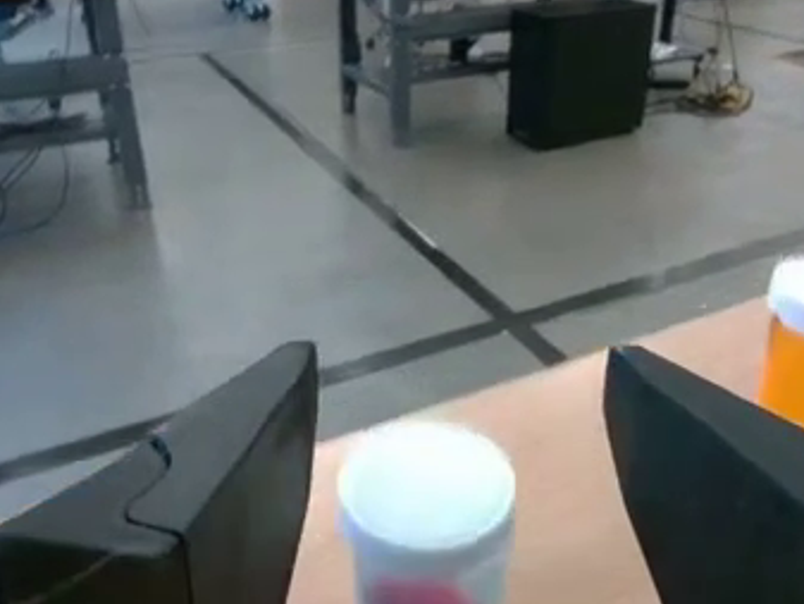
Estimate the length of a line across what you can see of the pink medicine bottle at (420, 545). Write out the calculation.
Real span: about 2.3 cm
Endpoints: (349, 545), (511, 545)
Span in the image = 511 - 349 = 162 px
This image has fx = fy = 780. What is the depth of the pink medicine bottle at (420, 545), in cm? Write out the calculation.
Depth = focal length * real span / span in the image = 780 * 2.3 / 162 = 11.1 cm
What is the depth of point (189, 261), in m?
2.421
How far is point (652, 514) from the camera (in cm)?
9.1
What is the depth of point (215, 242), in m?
2.516
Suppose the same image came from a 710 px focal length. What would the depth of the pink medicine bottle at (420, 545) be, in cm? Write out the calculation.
Depth = focal length * real span / span in the image = 710 * 2.3 / 162 = 10.1 cm
